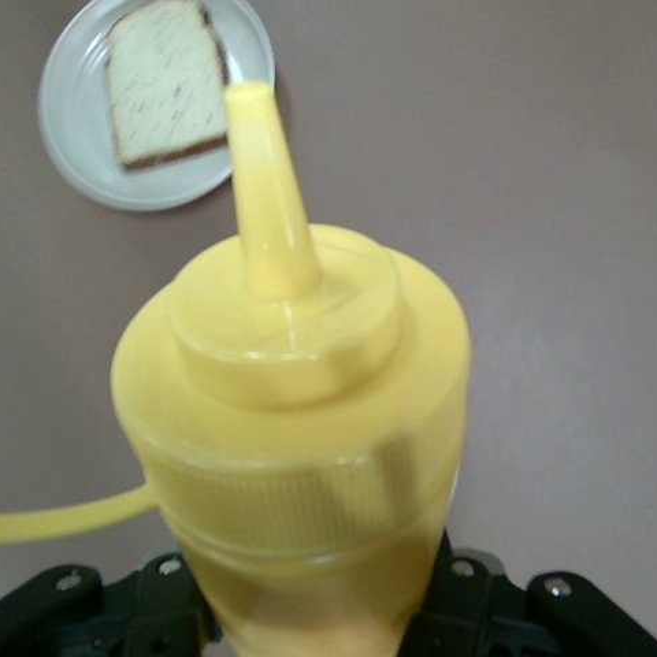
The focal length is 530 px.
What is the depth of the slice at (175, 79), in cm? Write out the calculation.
True size ≈ 10.2 cm
Endpoints: (109, 90), (228, 72)
Size in pixels = √((228 - 109)² + (90 - 72)²) = 120 px
Distance = focal length · true size / size in pixels = 530 · 10.2 / 120 = 45.0 cm
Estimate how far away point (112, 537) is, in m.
0.418
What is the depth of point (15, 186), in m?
0.459
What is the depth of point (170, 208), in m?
0.440
